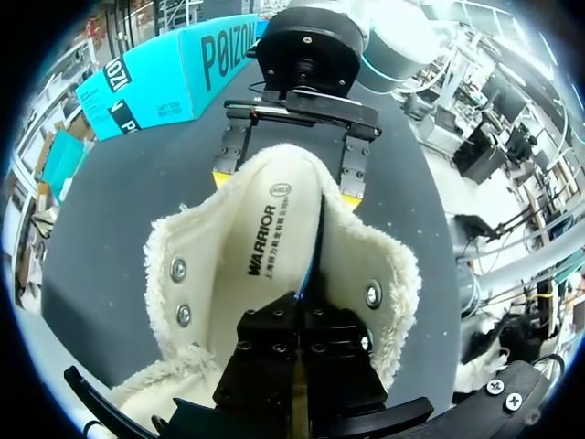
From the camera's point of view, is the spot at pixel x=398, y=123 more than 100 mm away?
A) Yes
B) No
A) Yes
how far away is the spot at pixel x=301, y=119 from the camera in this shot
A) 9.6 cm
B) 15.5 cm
B) 15.5 cm
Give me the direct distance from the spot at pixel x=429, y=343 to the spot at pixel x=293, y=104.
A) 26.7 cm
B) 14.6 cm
A) 26.7 cm
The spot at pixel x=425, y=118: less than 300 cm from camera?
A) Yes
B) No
A) Yes
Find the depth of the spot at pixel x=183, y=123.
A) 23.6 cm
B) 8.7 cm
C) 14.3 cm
A) 23.6 cm
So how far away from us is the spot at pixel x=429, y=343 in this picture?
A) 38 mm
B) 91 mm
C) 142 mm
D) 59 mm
C) 142 mm
